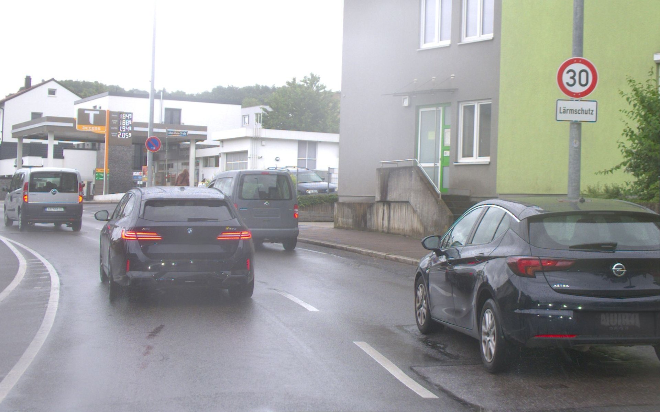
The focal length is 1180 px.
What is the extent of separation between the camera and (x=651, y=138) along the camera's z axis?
2009 cm

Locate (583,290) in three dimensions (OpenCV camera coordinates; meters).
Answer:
(1.92, 0.66, 8.84)

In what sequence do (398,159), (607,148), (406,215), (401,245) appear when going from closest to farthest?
(607,148)
(401,245)
(406,215)
(398,159)

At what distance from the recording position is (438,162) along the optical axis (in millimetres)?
32766

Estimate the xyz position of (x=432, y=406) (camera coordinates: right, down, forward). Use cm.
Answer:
(74, 144, 830)

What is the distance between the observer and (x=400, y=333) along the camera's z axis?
12476 mm

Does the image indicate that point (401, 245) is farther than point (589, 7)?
Yes

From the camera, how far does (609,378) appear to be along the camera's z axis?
883 centimetres

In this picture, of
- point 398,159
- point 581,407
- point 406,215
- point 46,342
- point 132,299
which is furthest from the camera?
point 398,159

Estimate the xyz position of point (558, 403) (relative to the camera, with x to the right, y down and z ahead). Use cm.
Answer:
(168, 147, 860)

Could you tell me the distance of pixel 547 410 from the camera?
872cm

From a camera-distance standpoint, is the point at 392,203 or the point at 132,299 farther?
the point at 392,203

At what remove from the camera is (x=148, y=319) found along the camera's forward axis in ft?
45.3

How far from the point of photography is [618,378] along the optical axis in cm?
876

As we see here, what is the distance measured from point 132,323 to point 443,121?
19909 mm

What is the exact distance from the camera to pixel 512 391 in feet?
29.0

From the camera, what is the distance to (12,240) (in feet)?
94.6

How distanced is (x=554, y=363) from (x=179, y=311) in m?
6.59

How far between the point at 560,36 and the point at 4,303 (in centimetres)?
1441

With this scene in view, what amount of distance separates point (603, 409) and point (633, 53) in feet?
53.1

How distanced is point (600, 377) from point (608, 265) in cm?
85

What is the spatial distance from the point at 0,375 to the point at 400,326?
15.9 feet

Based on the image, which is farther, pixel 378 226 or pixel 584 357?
pixel 378 226
